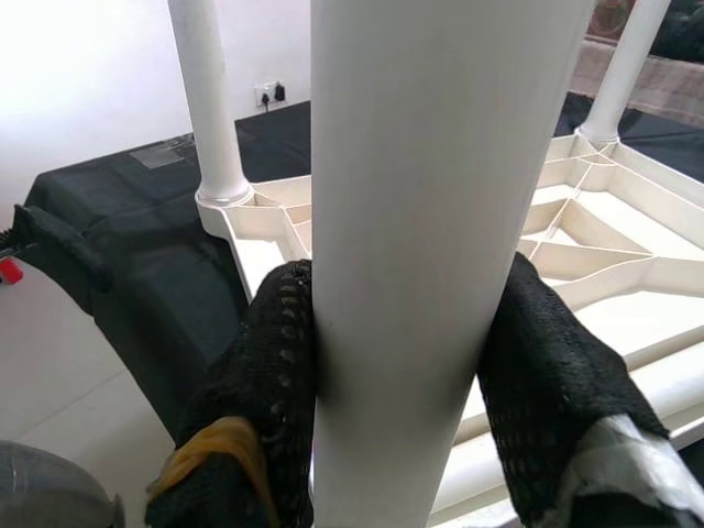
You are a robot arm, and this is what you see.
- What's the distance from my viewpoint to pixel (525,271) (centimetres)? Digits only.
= 7.7
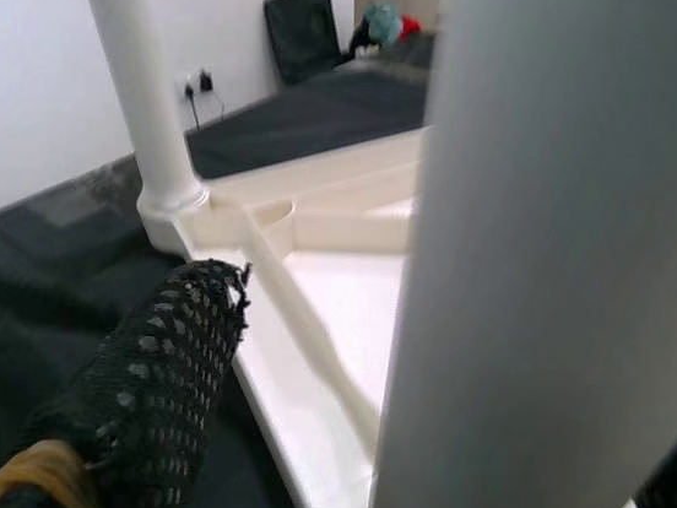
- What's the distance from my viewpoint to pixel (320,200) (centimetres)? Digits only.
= 39.8
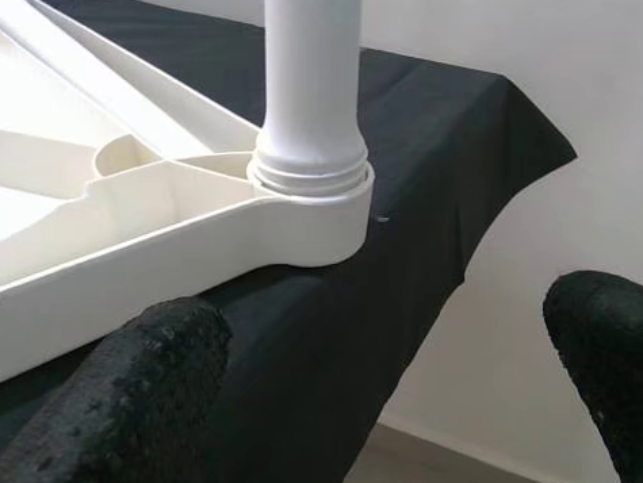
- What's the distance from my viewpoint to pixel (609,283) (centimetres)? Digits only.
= 8.7
